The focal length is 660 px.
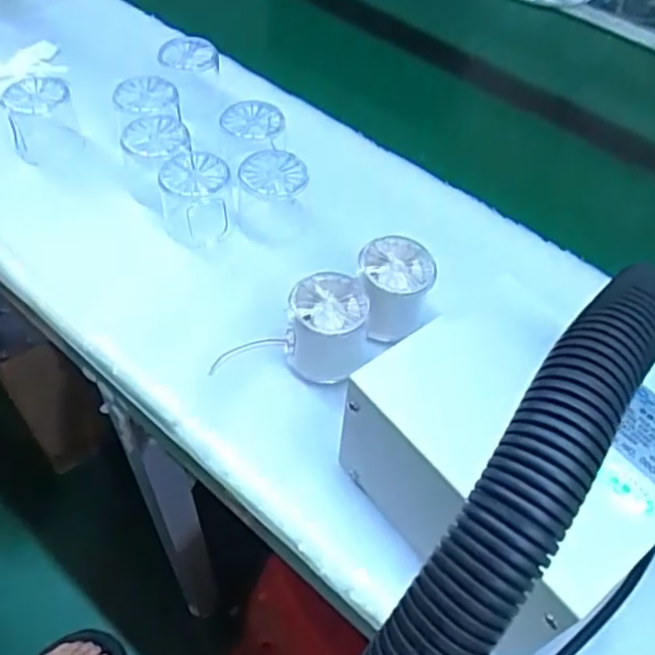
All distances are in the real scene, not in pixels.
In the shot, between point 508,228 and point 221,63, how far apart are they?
1.150 feet

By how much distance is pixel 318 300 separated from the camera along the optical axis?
1.490 feet

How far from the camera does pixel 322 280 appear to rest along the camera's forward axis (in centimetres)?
45.7

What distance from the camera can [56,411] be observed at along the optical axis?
99.8 centimetres

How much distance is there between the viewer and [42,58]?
0.705 metres

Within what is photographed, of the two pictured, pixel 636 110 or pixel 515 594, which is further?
pixel 636 110

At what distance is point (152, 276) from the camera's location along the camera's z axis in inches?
21.73

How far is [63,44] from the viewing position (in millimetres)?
732

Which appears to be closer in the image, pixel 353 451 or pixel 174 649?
pixel 353 451

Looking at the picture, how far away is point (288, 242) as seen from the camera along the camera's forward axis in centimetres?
56.8

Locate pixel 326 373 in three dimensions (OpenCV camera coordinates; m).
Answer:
(-0.001, 0.033, 0.467)

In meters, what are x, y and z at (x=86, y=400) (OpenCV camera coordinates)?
(-0.360, 0.109, 0.991)

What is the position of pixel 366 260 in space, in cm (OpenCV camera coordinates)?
(2.8, -4.8, 47.2)

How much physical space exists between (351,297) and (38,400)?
0.708 meters

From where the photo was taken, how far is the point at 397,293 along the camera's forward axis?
45.8 cm

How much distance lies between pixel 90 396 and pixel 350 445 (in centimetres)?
69.5

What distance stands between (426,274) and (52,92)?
382 millimetres

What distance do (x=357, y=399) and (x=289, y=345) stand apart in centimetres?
12.0

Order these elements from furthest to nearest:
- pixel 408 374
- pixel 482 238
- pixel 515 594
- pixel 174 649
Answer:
pixel 174 649 > pixel 408 374 > pixel 482 238 > pixel 515 594

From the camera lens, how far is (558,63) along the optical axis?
123.8 cm

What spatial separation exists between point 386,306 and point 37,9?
600mm

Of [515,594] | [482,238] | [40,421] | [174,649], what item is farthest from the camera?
[174,649]

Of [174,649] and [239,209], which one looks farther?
[174,649]
